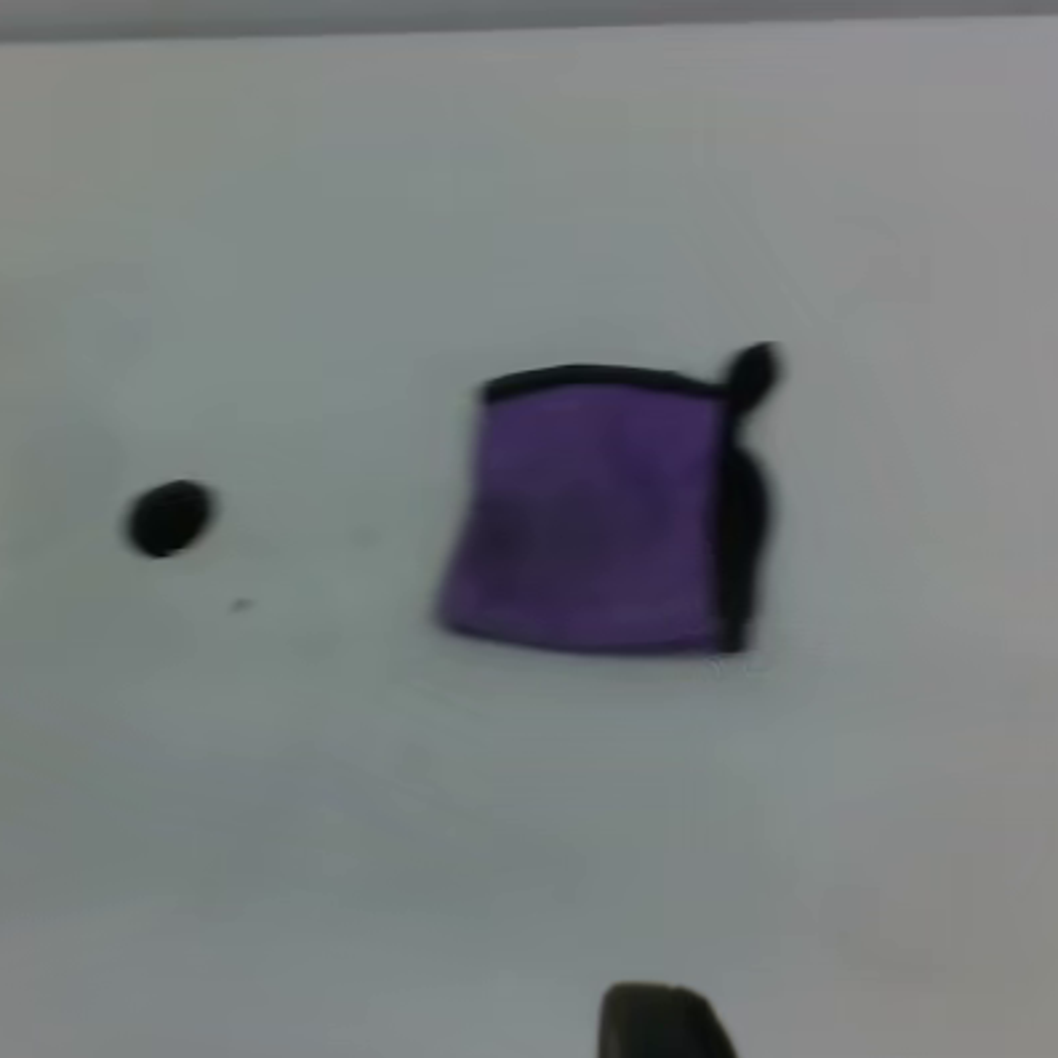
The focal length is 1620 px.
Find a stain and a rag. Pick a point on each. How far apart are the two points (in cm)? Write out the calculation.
Stain: pixel (171, 518), depth ≈ 45.6 cm
Rag: pixel (600, 513), depth ≈ 41.9 cm
Gap in the image plane ≈ 11.4 cm
Depth gap = 45.6 − 41.9 = 3.7 cm
Straight-line distance = √(gap in the image plane² + depth gap²) = √(11.4² + 3.7²) = 12.0 cm
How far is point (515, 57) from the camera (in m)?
0.54
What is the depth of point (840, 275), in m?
0.46
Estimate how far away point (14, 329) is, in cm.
51.1
